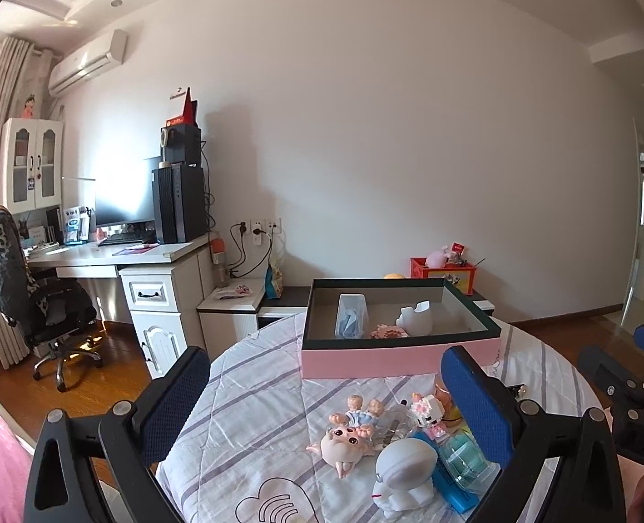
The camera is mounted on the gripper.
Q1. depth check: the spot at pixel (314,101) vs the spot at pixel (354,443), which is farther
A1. The spot at pixel (314,101)

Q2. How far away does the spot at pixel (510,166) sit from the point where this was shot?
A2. 4.6 feet

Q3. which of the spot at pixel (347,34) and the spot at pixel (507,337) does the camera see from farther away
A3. The spot at pixel (347,34)

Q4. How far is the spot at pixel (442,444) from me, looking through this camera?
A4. 0.7 feet

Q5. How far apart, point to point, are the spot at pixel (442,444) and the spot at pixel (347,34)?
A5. 6.0 feet

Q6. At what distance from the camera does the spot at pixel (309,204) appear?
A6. 4.8 feet

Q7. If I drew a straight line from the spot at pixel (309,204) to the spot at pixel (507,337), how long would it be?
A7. 4.0 feet

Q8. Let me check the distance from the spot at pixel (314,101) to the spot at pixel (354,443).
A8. 5.0 feet

